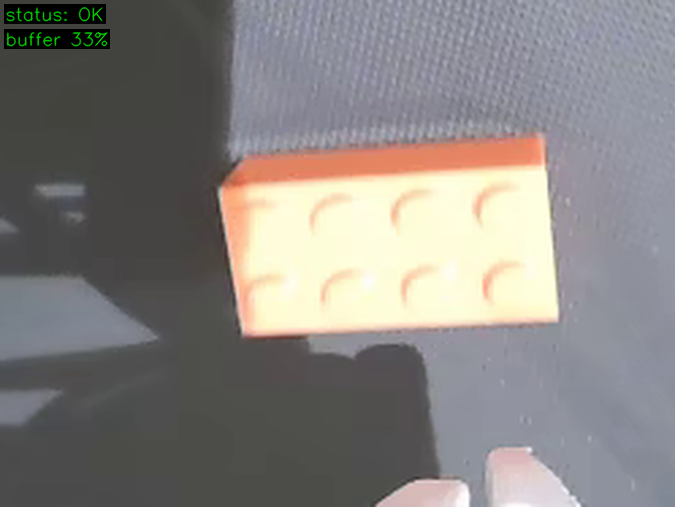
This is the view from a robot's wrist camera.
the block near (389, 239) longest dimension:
2.9 cm
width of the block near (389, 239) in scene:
1.7 cm
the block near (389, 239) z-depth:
8.5 cm
